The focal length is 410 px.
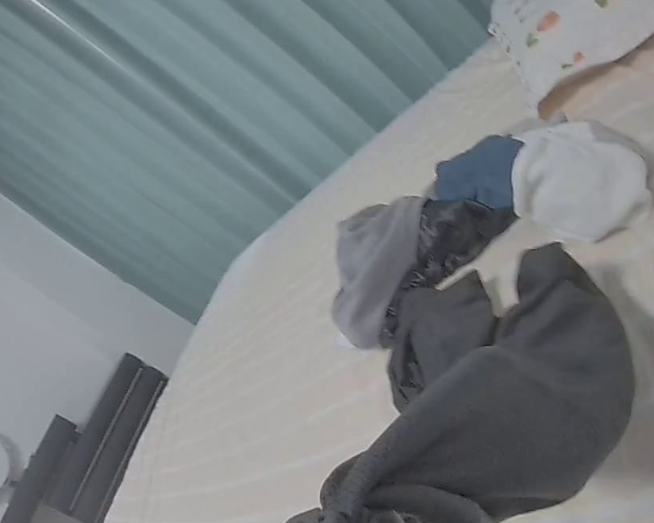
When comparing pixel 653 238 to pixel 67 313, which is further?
pixel 67 313

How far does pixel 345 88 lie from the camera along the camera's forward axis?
165.9 cm

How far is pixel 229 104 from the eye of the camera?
181.5 centimetres

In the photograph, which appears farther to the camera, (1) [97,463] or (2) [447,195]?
(1) [97,463]

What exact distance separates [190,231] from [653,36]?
237.4cm

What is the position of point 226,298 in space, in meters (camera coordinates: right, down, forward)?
(-0.418, 0.149, 1.680)

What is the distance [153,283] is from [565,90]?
2.899m

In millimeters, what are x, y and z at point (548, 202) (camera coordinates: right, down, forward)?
(241, -67, 415)

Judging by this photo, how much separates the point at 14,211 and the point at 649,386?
11.594 ft

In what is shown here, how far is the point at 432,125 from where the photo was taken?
1024mm

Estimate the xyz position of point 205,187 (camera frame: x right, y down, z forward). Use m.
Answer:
(-0.657, -0.406, 2.190)

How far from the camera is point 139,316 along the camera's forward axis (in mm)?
2959

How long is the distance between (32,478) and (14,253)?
1543mm

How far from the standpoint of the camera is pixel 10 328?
2538mm

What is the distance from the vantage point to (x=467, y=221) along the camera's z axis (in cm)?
54.2

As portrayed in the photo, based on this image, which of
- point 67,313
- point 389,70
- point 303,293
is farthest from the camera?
point 67,313

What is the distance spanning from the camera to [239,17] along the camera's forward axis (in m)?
1.527

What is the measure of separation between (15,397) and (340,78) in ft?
9.533

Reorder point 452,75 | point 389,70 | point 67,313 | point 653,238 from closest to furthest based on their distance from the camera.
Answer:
point 653,238 < point 452,75 < point 389,70 < point 67,313

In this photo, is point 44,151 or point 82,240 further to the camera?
point 82,240

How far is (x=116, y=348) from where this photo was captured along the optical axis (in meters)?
2.780

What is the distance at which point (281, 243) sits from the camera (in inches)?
59.63

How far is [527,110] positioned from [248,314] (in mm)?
952
